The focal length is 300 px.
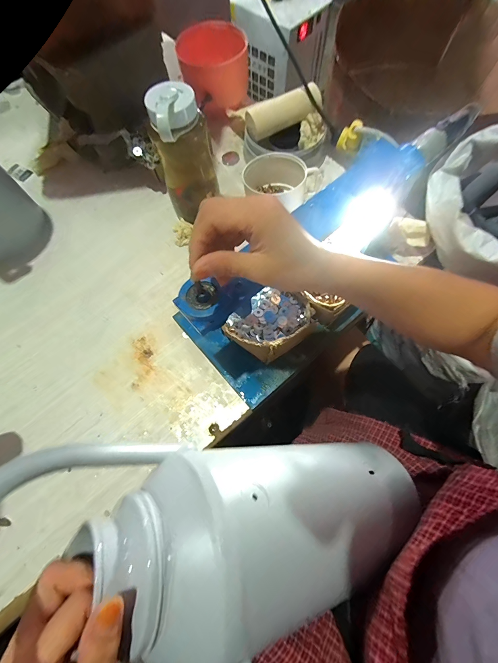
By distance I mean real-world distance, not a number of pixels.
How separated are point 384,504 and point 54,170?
33.06 inches

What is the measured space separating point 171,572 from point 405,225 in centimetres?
54.4

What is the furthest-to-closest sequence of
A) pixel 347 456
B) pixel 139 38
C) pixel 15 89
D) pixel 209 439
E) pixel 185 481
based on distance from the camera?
pixel 15 89 → pixel 139 38 → pixel 209 439 → pixel 347 456 → pixel 185 481

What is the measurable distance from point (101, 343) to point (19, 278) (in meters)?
0.23

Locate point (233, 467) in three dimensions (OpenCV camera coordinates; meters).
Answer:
(-0.013, 0.117, 0.257)

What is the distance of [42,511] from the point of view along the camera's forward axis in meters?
0.42

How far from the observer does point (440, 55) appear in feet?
3.98

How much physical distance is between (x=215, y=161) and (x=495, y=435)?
0.81m

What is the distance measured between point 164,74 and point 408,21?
1.22 m

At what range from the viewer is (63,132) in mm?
651

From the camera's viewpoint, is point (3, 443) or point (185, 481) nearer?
point (185, 481)

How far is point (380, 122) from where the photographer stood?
89.8cm

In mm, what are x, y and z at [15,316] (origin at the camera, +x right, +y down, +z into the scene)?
(-418, -28, 534)

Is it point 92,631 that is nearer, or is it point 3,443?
point 92,631

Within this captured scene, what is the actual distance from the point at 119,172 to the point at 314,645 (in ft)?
2.75

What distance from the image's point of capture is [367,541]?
11.33 inches

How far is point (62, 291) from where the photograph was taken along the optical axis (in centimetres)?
54.8

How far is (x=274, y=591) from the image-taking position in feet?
0.73

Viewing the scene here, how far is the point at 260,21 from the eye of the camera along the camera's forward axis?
4.290 feet

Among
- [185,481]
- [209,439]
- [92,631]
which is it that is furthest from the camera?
[209,439]

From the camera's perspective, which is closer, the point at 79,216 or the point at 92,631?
the point at 92,631

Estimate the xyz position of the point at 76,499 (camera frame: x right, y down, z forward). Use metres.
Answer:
(-0.244, 0.237, 0.422)

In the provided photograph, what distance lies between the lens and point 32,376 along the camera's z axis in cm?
48.8
